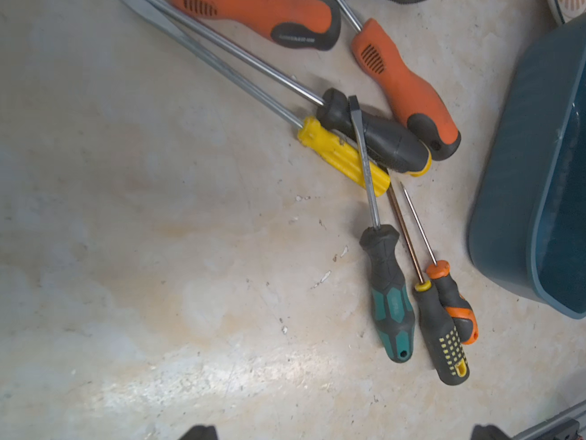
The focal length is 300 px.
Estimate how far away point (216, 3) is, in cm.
13.9
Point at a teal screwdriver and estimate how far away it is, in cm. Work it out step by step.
Pixel: (380, 238)
Edges: (352, 96), (402, 362)
Size in the image = sqrt((402 - 352)^2 + (362 - 96)^2) = 271 px
Actual size ≈ 17.2 cm
Depth = focal length * actual size / size in the image = 300 * 17.2 / 271 = 19.0 cm
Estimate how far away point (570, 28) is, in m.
0.24
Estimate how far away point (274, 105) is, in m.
0.17
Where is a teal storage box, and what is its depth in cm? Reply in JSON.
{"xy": [585, 182], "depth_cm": 32.4}
